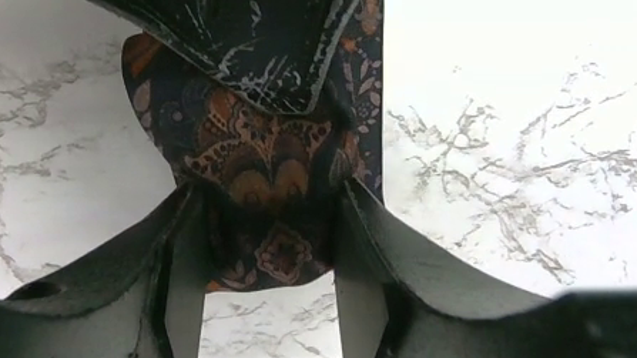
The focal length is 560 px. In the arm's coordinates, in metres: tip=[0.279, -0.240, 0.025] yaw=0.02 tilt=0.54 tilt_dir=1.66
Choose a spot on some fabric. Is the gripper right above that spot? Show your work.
Fabric: pixel (270, 171)
Spot straight below the gripper: (270, 180)
Offset right in the picture ≈ 0.001 m
Offset up in the picture ≈ 0.014 m
Picture right, in the arm's axes = (cos(yaw), sin(yaw)) = (cos(0.02), sin(0.02)) = (1.000, 0.020)
Picture up, in the arm's axes = (-sin(yaw), cos(yaw)) = (-0.020, 1.000)
Move = offset right × picture right + offset up × picture up = 0.001 × (1.000, 0.020) + 0.014 × (-0.020, 1.000) = (0.001, 0.014) m
Goal = tip + move = (0.279, -0.240) + (0.001, 0.014) = (0.280, -0.226) m
Distance to move = √(0.001² + 0.014²) = 0.014 m
Lined up (within 0.02 m)? 0.014 < 0.02, so yes
